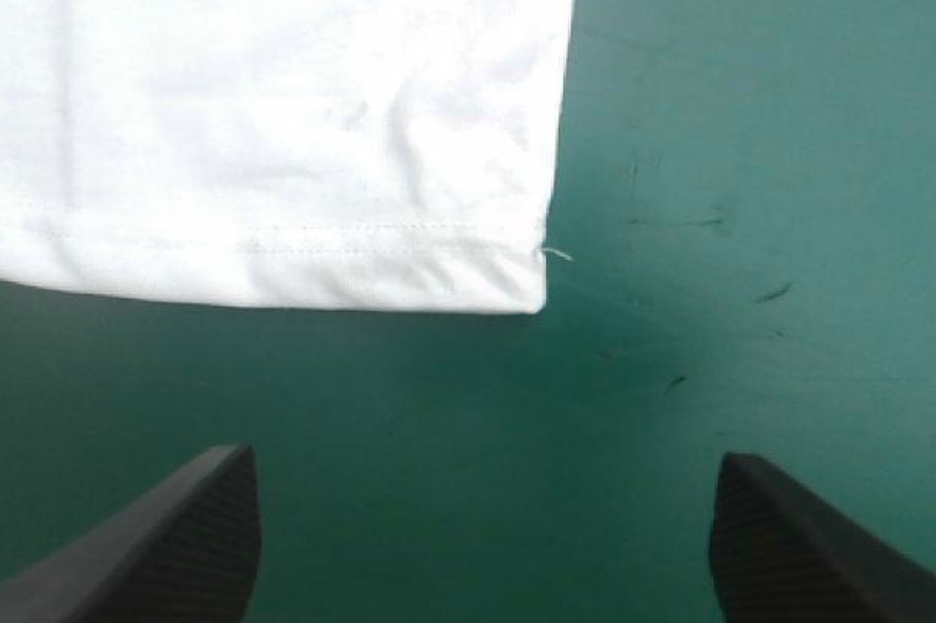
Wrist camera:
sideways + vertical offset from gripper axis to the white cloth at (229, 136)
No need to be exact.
0.06m left, 0.04m up
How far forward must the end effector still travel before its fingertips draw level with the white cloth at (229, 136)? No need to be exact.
0.09m
